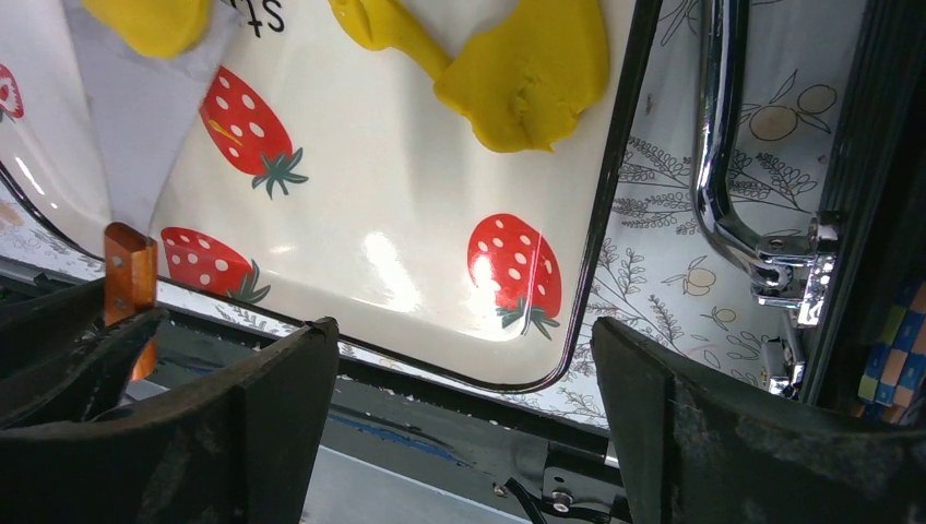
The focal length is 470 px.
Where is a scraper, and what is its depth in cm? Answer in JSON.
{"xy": [145, 92], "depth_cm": 21.4}
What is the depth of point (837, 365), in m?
0.128
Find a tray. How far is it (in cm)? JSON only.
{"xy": [416, 235], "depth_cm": 20.8}
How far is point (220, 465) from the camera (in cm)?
7.9
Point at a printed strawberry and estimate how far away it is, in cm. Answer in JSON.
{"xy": [512, 259], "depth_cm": 19.7}
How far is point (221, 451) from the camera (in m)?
0.080
